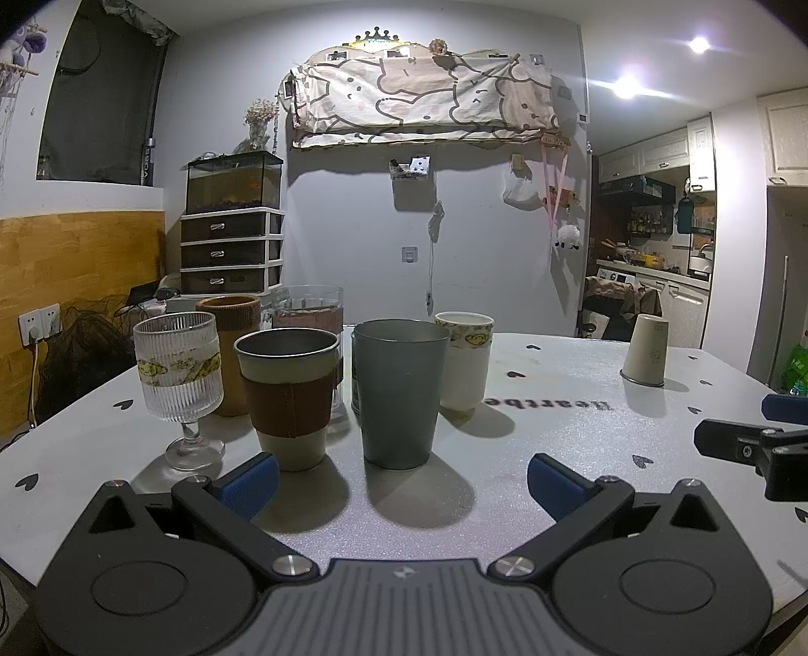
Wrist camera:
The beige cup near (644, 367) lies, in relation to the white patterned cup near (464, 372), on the right side of it in the image.
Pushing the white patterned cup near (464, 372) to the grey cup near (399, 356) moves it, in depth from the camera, closer
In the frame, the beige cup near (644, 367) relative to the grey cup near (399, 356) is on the right.
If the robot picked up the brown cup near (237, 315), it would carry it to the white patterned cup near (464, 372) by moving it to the right in the frame.
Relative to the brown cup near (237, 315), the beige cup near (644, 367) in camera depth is farther.
